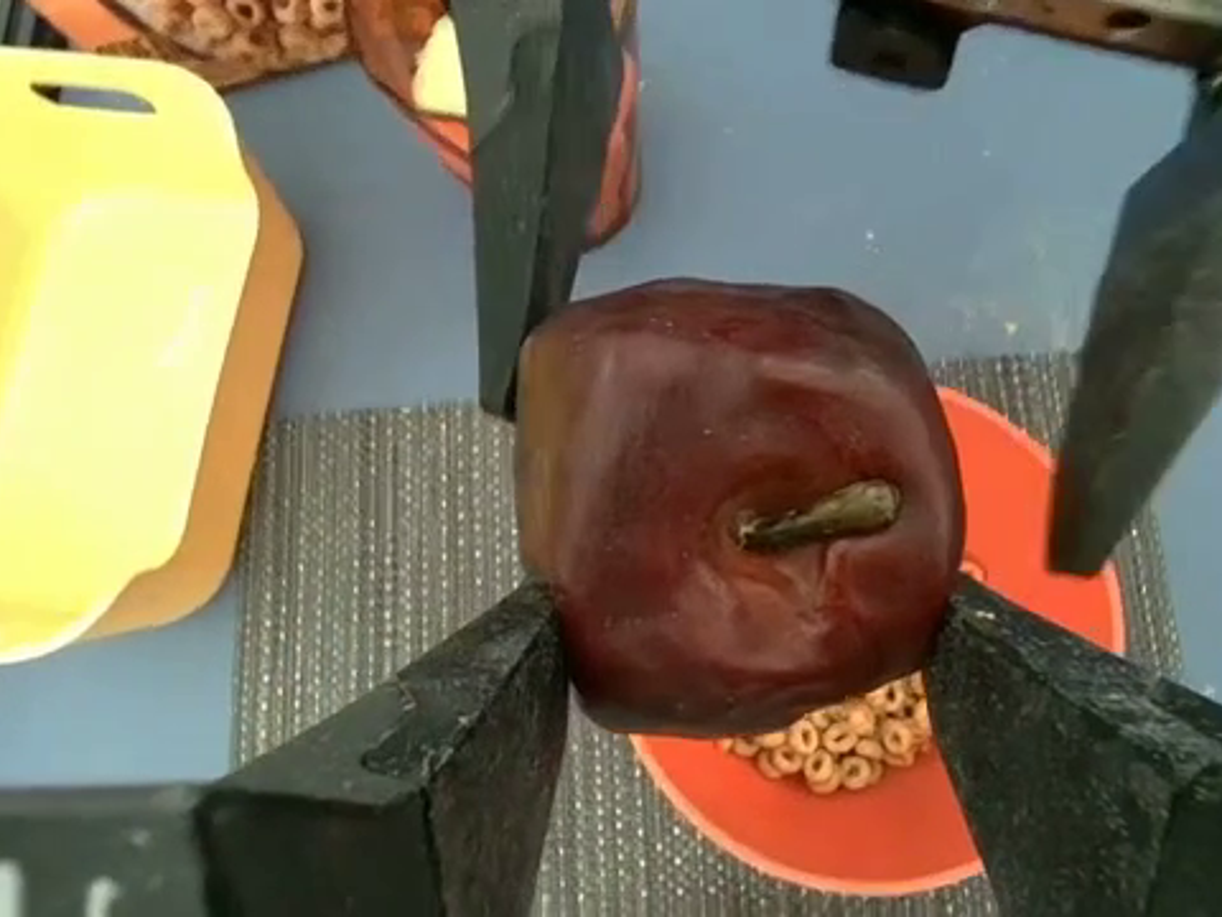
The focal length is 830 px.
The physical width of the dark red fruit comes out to 5.0 cm.
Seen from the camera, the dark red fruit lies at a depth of 8.9 cm.
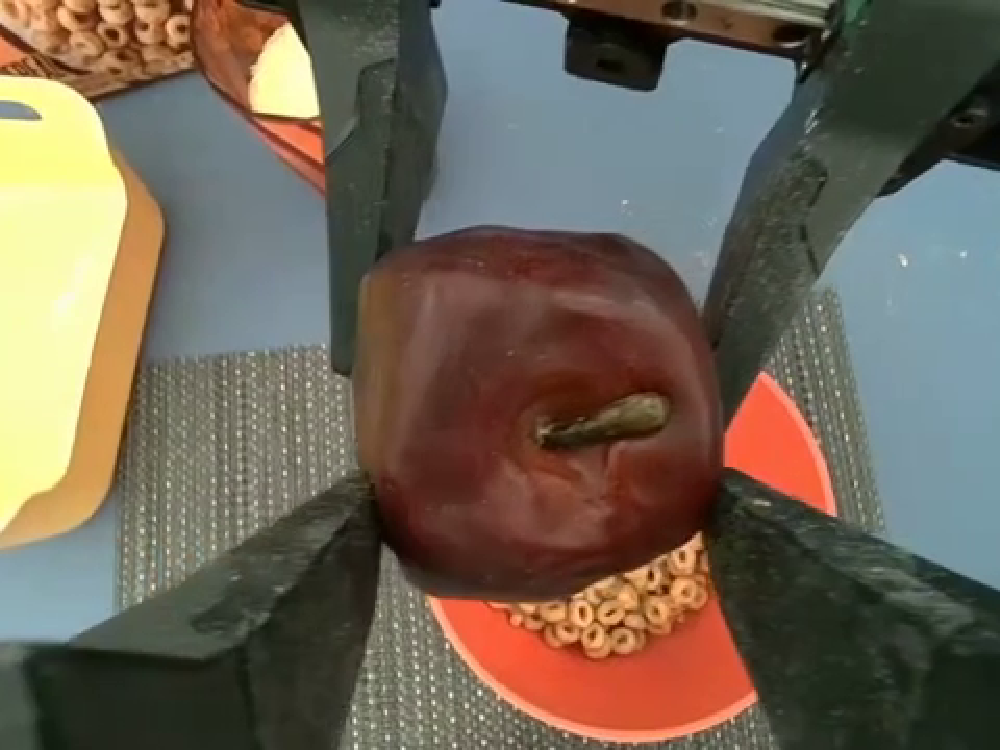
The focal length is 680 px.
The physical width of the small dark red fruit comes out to 5.2 cm.
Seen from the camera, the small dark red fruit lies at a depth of 9.1 cm.
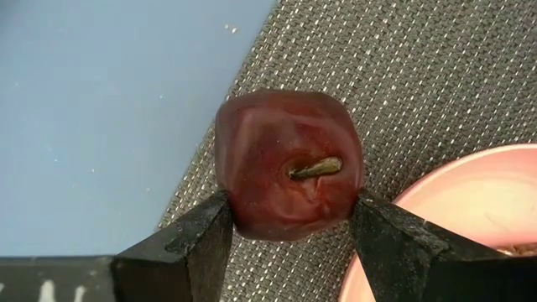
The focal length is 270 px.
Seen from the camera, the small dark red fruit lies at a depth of 8.8 cm.
